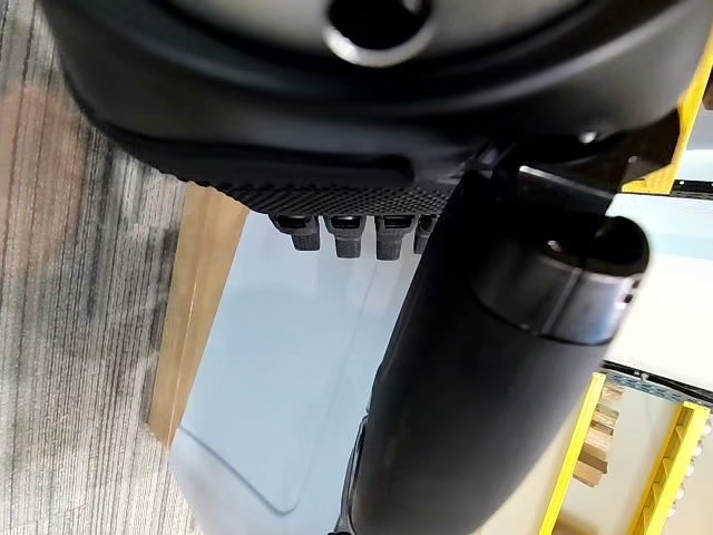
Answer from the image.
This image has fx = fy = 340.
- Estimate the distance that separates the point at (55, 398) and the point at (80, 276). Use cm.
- About 16.9cm.
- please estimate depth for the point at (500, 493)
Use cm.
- Roughly 7.6cm from the viewpoint.
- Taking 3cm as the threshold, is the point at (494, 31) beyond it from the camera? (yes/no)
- yes
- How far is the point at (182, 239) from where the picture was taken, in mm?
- About 523mm.
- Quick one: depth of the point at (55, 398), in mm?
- I'd say 453mm.
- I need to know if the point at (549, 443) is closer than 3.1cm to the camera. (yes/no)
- no
